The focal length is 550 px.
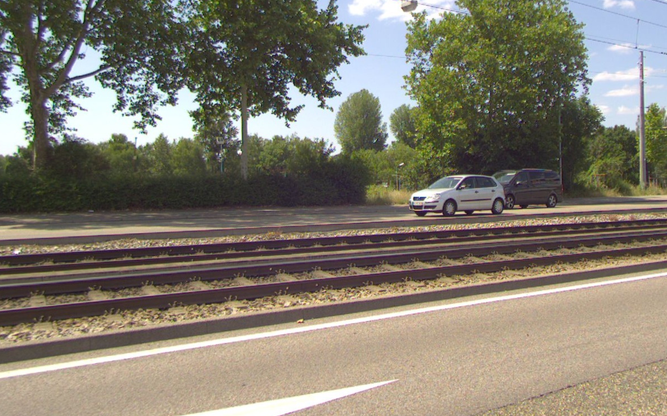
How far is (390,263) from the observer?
31.2 ft

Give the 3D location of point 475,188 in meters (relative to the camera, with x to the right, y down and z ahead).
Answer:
(5.15, -0.68, 20.03)

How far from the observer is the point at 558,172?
39.8 m

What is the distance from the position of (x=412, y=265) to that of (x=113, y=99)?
2126 centimetres

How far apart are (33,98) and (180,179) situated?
675cm

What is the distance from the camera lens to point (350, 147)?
31069 millimetres

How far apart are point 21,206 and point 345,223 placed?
46.7 ft

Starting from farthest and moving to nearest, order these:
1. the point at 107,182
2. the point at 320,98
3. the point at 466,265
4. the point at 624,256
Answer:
the point at 320,98, the point at 107,182, the point at 624,256, the point at 466,265

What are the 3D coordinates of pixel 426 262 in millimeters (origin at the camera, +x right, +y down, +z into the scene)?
(1609, 899, 9707)

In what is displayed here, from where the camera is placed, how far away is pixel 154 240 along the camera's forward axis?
1170 cm

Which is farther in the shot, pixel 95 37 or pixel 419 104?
pixel 419 104

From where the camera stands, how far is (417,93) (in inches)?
1327

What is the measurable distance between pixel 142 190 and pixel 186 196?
6.34 feet

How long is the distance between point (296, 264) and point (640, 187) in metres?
47.4

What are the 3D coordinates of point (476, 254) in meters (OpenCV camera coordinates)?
(2.70, 0.83, 10.48)

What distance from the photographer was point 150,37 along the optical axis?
76.5 feet

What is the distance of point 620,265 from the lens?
27.8 ft

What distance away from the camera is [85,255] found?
10.1 m

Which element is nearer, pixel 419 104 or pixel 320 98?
pixel 320 98

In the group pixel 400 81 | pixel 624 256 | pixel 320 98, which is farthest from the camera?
pixel 400 81

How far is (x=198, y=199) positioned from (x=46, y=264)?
1681 centimetres

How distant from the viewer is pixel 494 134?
3673 centimetres

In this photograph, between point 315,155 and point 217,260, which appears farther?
point 315,155
